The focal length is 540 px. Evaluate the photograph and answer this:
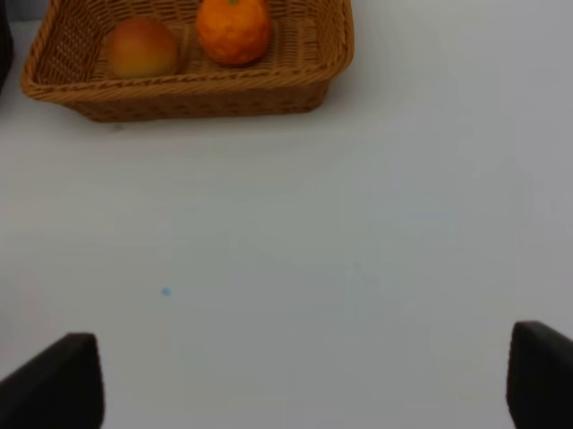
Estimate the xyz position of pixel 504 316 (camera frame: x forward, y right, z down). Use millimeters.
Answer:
(387, 156, 70)

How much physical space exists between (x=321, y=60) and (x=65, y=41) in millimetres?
251

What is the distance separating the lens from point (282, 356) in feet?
1.26

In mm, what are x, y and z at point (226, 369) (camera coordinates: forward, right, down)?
(381, -41, 107)

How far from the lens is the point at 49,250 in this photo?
0.45 metres

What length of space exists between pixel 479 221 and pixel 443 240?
0.114 ft

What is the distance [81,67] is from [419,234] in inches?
14.66

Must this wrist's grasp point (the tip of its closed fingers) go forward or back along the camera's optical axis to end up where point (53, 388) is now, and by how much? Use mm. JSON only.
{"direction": "back", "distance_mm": 21}

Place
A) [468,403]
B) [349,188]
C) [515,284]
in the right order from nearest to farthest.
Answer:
[468,403] < [515,284] < [349,188]

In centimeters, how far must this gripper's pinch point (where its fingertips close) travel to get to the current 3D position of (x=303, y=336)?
27.6

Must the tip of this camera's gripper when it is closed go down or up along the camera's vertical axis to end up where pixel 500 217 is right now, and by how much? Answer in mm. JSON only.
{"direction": "up", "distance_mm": 31}

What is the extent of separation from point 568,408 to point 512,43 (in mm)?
529

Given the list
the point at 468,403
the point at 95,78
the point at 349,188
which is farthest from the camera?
the point at 95,78

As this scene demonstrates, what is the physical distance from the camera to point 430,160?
471 mm

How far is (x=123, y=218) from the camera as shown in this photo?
1.517 feet

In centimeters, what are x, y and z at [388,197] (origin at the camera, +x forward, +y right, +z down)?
(45.3, 8.7, -1.8)

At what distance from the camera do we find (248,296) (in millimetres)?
411

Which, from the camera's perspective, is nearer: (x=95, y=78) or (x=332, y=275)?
(x=332, y=275)

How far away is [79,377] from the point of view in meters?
0.11

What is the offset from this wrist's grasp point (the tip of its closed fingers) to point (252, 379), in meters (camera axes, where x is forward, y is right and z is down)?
(0.255, -0.027, 0.081)

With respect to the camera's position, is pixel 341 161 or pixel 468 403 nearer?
pixel 468 403

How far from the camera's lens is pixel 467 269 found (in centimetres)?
41.0

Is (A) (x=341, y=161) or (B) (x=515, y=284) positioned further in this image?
(A) (x=341, y=161)

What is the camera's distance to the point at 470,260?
0.41 m

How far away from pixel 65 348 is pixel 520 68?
52.7 centimetres

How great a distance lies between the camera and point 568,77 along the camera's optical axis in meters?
0.51

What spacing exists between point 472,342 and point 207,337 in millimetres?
188
